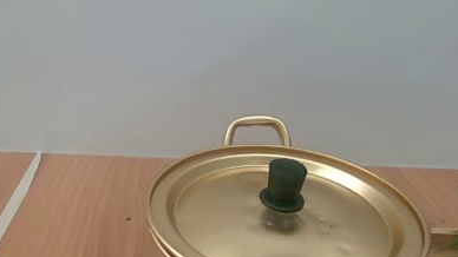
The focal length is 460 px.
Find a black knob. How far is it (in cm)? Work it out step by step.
Location: (281, 196)
Endpoints: (281, 211), (285, 158)
Size in pixels = √((285 − 281)² + (211 − 158)²) = 53 px
Real size ≈ 3.2 cm
Distance from the camera = focal length × real size / size in pixels = 460 × 3.2 / 53 = 27.8 cm
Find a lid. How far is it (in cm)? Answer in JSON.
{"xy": [231, 210], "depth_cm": 28.0}
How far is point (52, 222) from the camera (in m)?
0.388
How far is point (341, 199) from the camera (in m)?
0.303
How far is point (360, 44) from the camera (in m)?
0.437
